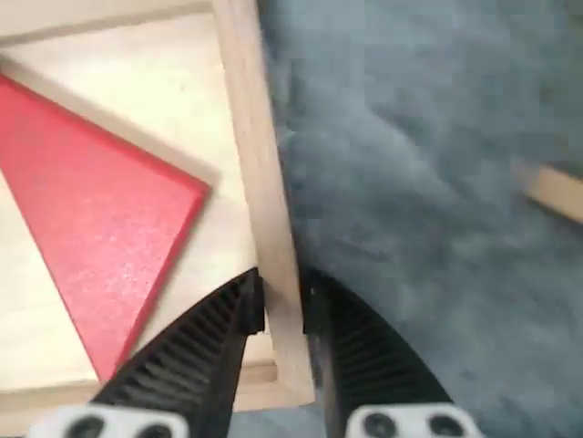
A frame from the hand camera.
[request] Camera distance of point 191,151, in millimeters?
[reply] Estimated at 121 millimetres.
[request] How far off is point 557,418 from whoever took this picture, in millimeters?
[reply] 129 millimetres.
[request] What's the camera depth reading for point 178,57, in millimeters?
[reply] Looks like 115 millimetres.
[request] Distance from camera: which is greater, point 229,190 or point 394,340?
[reply] Point 229,190 is further.
[request] I need to know: is point 532,209 over 60 millimetres from the camera? True or false?
[reply] true
[request] need distance point 557,418 to point 532,209
Give it in millimeters.
[reply] It's about 70 millimetres.
[request] Please estimate how far point 189,73 lies from point 191,151. Give it in millimeters.
[reply] Roughly 22 millimetres in a straight line.
[request] Find the depth of point 189,73. Give it in millimeters.
[reply] 116 millimetres from the camera.
